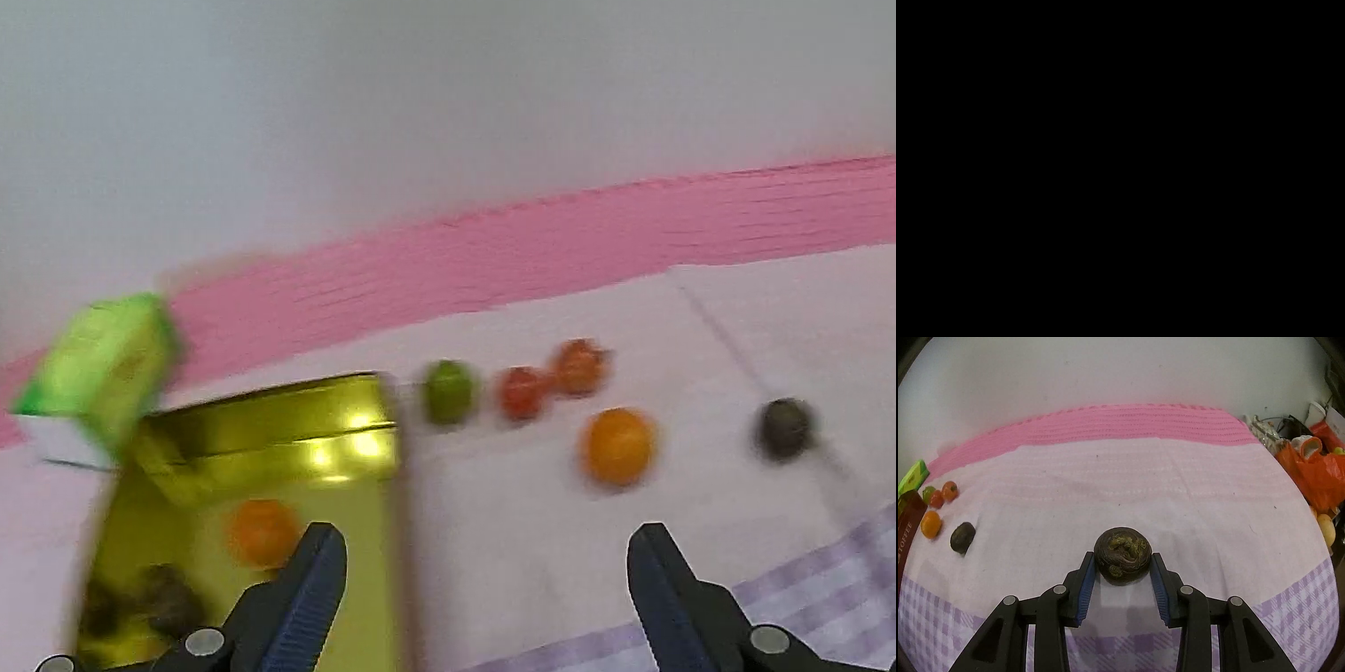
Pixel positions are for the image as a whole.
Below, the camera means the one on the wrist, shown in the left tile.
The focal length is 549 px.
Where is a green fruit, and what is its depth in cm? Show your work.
Position in the image: (448, 391)
Opposite edges: (449, 359), (449, 427)
Apparent span = 427 - 359 = 68 px
True span: about 3.9 cm
Distance from the camera = focal length * true span / apparent span = 549 * 3.9 / 68 = 31.5 cm
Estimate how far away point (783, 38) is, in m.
0.418
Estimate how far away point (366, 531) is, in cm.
27.8
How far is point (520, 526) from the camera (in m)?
0.271
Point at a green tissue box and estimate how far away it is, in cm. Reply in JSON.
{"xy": [99, 366], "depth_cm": 31.2}
